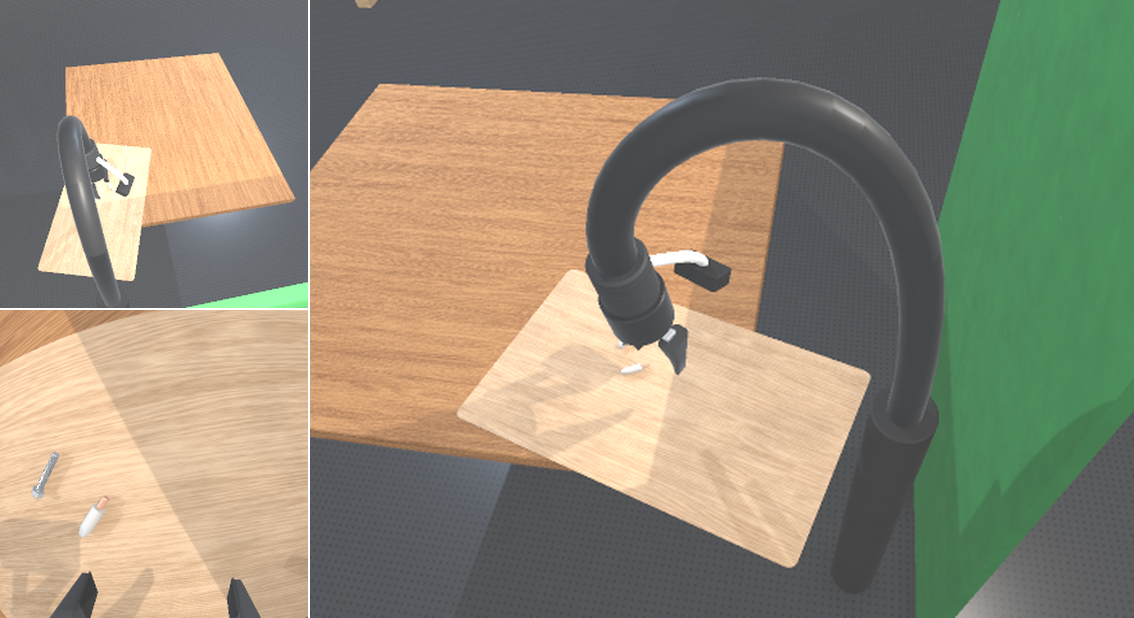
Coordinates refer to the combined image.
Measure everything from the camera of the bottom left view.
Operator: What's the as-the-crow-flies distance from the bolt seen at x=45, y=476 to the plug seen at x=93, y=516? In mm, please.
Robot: 47 millimetres
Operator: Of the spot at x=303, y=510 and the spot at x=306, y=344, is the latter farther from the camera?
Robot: Nope
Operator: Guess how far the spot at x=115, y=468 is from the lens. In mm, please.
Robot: 174 millimetres
